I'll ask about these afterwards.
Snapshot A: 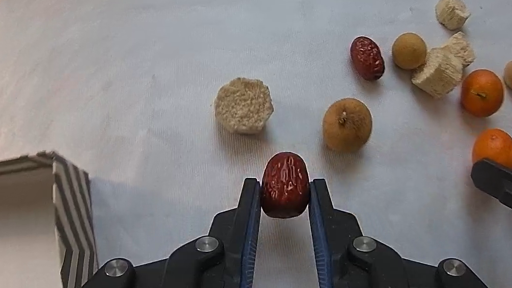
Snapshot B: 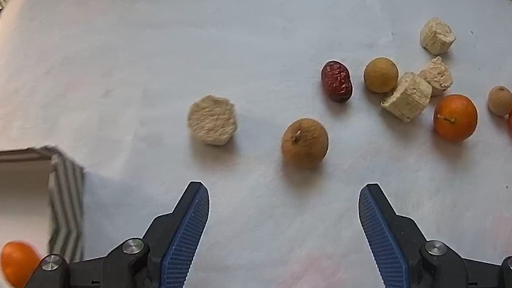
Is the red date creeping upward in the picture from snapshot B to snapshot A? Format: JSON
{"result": "no"}
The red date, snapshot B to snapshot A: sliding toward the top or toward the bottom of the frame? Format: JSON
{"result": "toward the bottom"}
